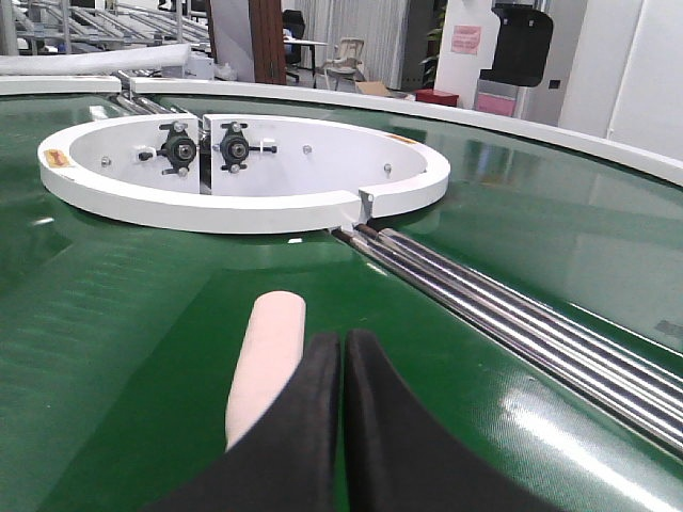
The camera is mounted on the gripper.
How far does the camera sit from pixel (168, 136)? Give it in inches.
40.4 in.
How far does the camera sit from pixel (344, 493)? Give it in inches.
11.8 in.
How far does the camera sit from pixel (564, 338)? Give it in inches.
18.9 in.
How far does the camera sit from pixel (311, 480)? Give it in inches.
2.5 in.
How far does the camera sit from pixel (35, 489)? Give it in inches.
11.3 in.
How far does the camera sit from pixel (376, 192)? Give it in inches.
27.7 in.
